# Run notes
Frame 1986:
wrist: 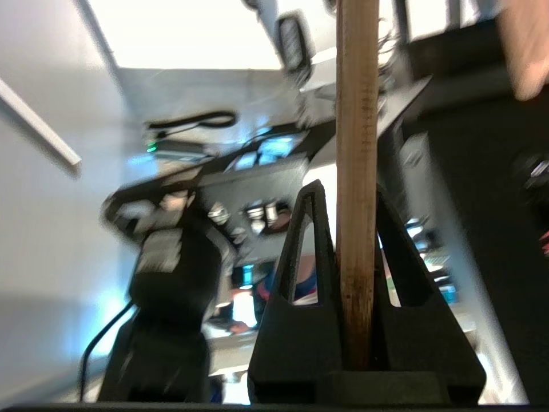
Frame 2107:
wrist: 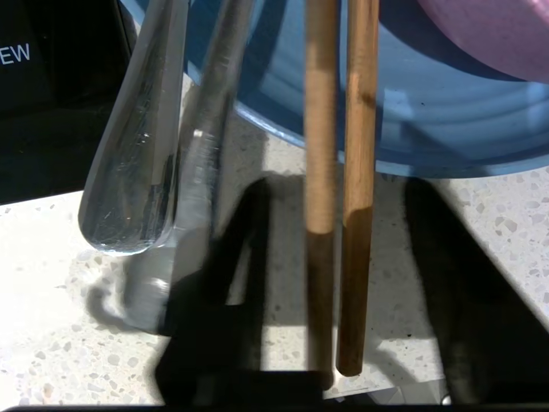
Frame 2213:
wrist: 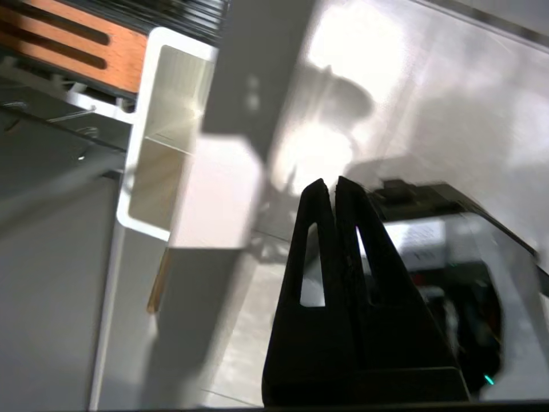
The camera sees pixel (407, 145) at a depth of 854 mm.
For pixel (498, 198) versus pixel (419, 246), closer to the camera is pixel (419, 246).
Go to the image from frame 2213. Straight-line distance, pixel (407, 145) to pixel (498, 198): 259 mm.
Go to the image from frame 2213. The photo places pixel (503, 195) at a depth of 847 mm.
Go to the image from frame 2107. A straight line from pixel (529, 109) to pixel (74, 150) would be 146 mm long.
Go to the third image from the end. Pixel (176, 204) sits 354 mm from the camera.
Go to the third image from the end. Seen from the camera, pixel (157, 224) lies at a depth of 364 mm.
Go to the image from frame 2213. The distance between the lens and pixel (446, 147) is 836 mm.
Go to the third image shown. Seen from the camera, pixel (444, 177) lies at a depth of 858 mm.
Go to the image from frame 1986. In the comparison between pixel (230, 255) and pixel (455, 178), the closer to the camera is pixel (455, 178).
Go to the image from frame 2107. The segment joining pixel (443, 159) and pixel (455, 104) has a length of 22 mm.
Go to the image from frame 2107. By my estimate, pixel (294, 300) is 138 mm from the camera.
